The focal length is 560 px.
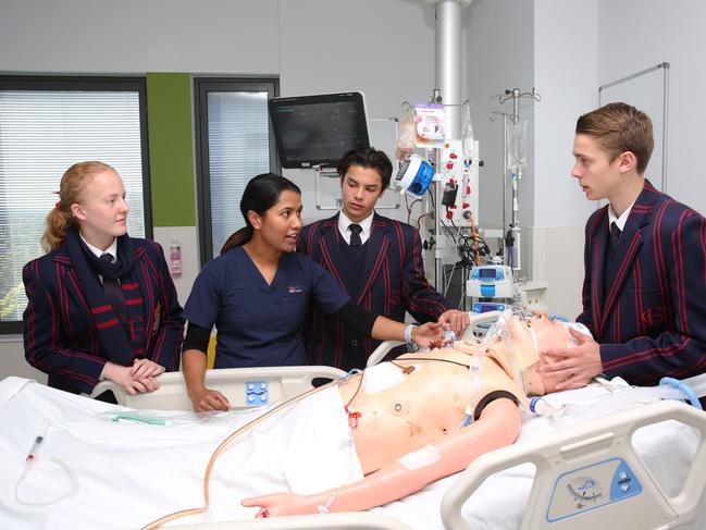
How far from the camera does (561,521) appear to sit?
108 cm

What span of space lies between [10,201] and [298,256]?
3.24 metres

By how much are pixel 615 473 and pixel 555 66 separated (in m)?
3.01

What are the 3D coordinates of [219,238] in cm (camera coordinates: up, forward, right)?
(21, 448, -106)

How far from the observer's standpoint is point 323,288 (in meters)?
2.04

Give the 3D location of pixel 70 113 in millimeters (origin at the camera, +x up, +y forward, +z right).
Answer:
(1142, 4266, -2136)

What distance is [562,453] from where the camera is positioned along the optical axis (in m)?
1.05

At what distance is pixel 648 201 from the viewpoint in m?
1.53

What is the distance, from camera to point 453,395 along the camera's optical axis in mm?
1407

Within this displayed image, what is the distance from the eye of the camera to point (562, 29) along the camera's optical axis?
352 centimetres

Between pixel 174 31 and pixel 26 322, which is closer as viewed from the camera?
pixel 26 322

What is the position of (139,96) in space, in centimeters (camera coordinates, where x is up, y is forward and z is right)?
(128, 427, -161)

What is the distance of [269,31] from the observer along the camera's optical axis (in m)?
4.20

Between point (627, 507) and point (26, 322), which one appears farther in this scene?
point (26, 322)

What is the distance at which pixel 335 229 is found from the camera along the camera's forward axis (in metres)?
2.30

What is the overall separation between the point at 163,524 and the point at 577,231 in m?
3.17

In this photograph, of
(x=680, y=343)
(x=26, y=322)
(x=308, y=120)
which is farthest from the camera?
(x=308, y=120)

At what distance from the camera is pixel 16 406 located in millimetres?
1519

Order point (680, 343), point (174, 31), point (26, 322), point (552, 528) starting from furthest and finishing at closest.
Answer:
point (174, 31) > point (26, 322) > point (680, 343) > point (552, 528)

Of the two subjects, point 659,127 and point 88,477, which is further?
point 659,127

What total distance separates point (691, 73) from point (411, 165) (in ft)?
5.05

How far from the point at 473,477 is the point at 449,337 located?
0.96 metres

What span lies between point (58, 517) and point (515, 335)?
117 centimetres
